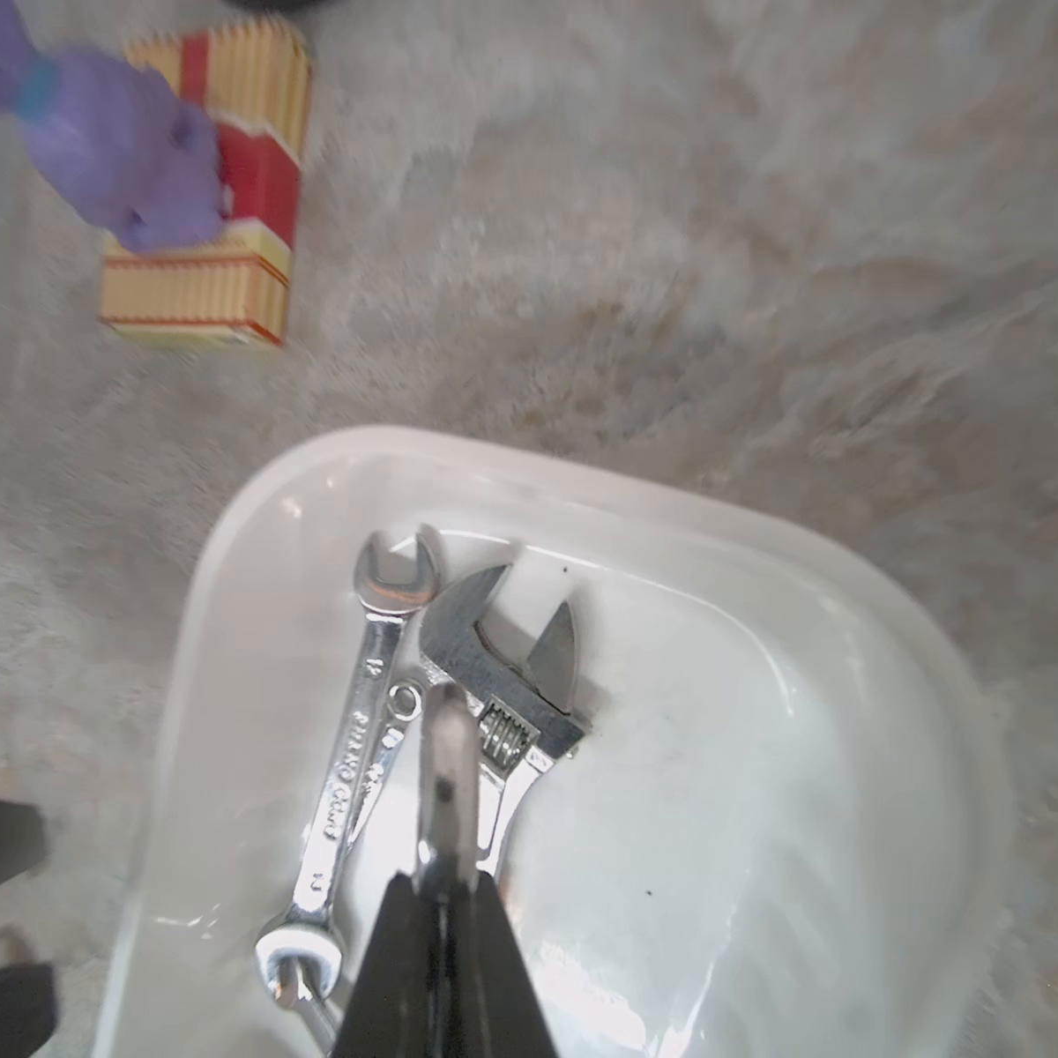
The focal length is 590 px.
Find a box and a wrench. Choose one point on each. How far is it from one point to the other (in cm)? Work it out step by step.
Box: at (205, 295), depth ≈ 19.9 cm
Wrench: at (299, 938), depth ≈ 20.7 cm
Gap in the image plane ≈ 20.8 cm
Depth gap = 20.7 - 19.9 = 0.8 cm
Total distance = √(gap in the image plane² + depth gap²) = √(20.8² + 0.8²) = 20.8 cm
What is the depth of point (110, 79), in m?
0.153
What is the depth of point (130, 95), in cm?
15.7
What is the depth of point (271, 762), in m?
0.210
